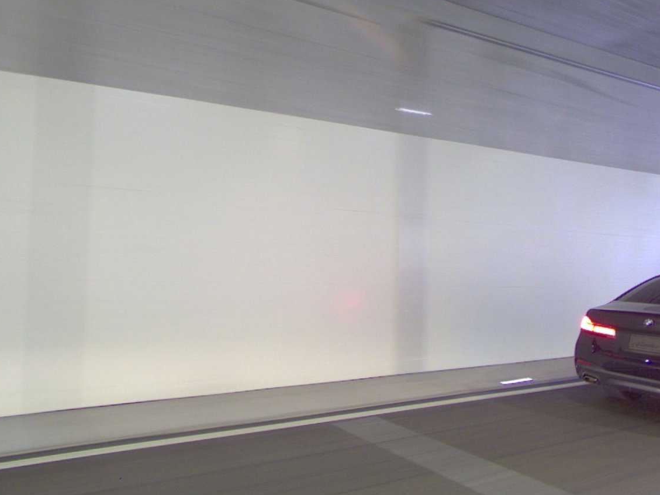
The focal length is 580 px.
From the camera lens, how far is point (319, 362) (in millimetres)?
6846

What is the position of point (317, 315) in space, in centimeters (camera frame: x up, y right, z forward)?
(-78, -17, 681)

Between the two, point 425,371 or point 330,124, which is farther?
point 425,371

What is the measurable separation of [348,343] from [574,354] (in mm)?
2594

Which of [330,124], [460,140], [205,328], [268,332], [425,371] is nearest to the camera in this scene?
[205,328]

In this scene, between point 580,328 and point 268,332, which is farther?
point 268,332

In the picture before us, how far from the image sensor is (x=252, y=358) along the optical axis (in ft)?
20.6

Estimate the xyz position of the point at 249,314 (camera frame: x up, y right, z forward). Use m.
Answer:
(-0.71, -0.90, 6.30)

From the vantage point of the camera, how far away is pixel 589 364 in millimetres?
5302

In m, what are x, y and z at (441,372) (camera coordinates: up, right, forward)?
(-1.58, 1.44, 7.72)

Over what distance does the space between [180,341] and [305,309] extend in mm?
1562

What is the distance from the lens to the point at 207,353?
6029 mm

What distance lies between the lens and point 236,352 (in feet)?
20.3

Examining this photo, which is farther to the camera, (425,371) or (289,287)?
(425,371)

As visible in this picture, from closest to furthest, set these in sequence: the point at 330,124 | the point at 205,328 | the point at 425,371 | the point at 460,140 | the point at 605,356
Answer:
the point at 605,356 → the point at 205,328 → the point at 330,124 → the point at 425,371 → the point at 460,140

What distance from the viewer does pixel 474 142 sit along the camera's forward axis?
8454mm

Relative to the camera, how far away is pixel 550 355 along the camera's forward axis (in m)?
5.59

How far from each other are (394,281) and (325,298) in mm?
1074

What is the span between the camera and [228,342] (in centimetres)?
615

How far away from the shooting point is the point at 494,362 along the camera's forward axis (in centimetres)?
857

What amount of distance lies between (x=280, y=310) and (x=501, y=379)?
9.47ft

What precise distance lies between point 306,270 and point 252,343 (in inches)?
41.6

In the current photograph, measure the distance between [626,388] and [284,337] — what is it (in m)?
3.32
